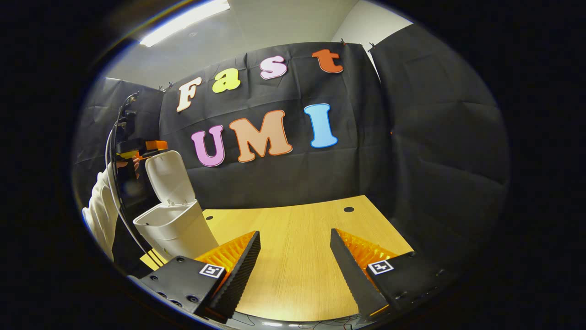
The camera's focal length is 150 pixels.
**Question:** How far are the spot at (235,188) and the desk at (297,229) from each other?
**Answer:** 20.4 in

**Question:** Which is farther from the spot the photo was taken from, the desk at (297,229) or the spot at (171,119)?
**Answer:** the spot at (171,119)

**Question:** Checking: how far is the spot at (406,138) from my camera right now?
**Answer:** 24.2 in

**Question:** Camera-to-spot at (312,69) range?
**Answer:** 26.1 in

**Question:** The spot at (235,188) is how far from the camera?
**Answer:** 36.0 in

